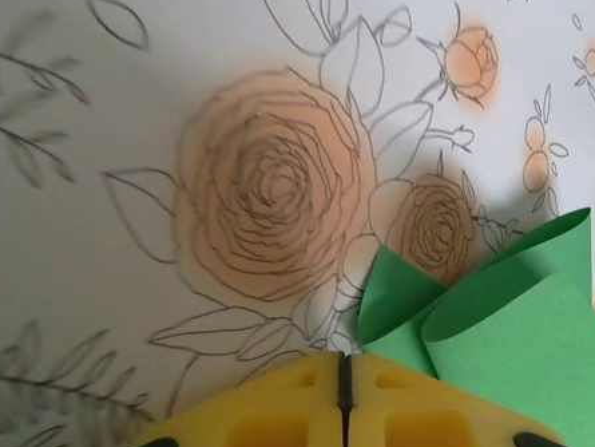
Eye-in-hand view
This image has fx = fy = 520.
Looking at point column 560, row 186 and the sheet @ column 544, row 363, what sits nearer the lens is the sheet @ column 544, row 363.
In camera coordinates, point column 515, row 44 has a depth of 4.8 inches.
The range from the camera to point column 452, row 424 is 2.8 inches.
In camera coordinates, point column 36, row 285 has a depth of 2.7 inches.
